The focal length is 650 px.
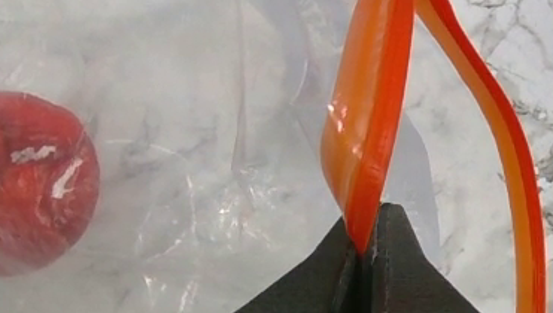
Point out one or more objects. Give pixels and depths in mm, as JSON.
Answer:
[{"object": "red-orange zipper", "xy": [376, 55], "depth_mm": 122}]

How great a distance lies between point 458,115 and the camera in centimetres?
37.7

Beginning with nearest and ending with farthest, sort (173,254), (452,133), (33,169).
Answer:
(33,169)
(173,254)
(452,133)

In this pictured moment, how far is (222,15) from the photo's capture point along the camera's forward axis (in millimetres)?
340

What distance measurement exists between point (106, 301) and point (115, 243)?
0.03m

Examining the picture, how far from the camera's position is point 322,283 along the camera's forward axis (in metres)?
0.10

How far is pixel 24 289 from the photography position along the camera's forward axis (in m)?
0.30

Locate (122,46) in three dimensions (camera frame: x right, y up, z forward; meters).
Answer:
(-0.071, 0.052, 0.324)

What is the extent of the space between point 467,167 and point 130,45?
197 millimetres

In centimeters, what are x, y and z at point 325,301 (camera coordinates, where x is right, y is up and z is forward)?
(0.7, -2.0, 9.0)

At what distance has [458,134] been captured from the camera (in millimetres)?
375

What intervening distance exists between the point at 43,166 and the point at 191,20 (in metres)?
0.10

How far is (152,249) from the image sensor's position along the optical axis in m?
0.32

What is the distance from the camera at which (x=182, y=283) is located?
1.046 ft

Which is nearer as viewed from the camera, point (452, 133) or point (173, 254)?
point (173, 254)

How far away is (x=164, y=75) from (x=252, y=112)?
46 millimetres

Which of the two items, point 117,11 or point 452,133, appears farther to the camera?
point 452,133

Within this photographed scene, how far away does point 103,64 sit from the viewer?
0.32m
